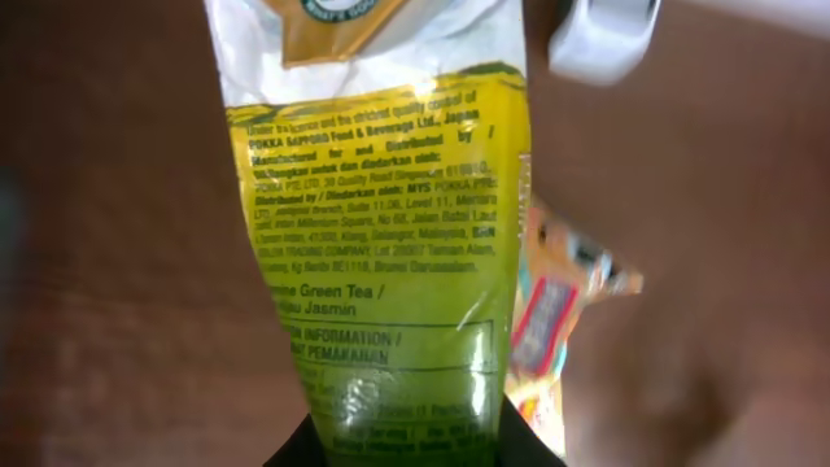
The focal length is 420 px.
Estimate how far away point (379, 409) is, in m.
0.06
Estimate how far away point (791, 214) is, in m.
0.54
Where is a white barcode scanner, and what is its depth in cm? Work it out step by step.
Location: (601, 39)
Edges: (550, 42), (649, 42)
Apparent size = 649 - 550 = 99 px
True size ≈ 10.1 cm
Distance from the camera = focal length × true size / apparent size = 420 × 10.1 / 99 = 42.8 cm
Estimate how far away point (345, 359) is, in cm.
6.3
